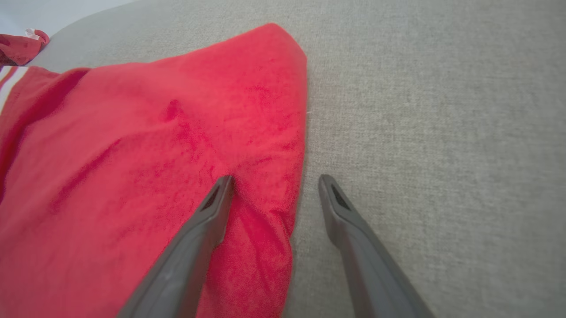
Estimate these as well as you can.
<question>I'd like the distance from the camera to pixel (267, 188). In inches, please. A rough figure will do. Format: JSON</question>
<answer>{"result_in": 4}</answer>
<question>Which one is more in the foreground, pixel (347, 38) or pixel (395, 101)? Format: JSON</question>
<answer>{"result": "pixel (395, 101)"}</answer>
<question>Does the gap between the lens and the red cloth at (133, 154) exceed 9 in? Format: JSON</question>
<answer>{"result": false}</answer>
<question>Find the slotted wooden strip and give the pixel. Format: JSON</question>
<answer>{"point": null}</answer>
